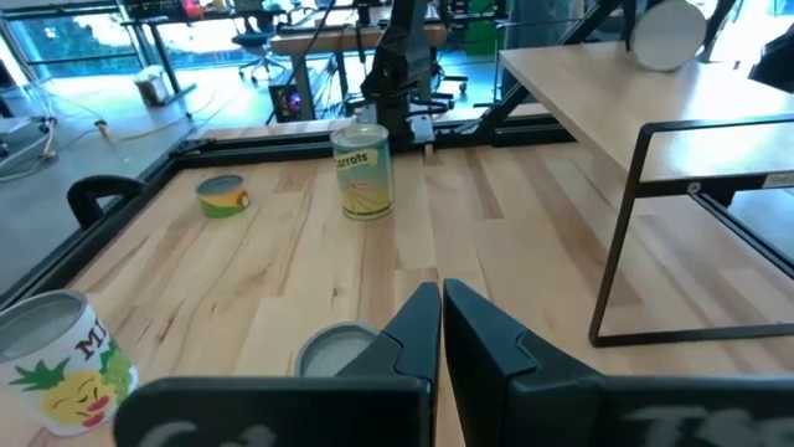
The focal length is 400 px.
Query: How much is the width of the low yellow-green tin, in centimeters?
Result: 5.7 cm
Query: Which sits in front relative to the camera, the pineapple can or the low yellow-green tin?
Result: the pineapple can
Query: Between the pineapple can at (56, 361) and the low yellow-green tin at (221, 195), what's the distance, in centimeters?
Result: 29.0 cm
